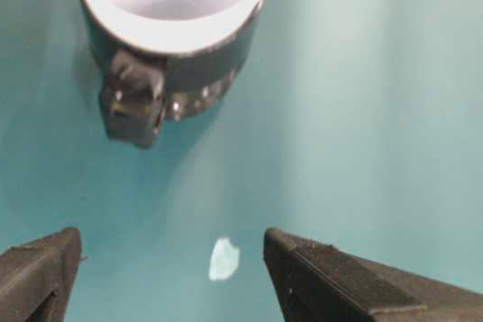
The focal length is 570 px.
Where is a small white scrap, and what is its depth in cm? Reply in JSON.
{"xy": [224, 264], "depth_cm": 25.1}
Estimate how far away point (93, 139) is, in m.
0.262
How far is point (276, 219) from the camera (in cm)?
25.7
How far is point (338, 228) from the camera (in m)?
0.257
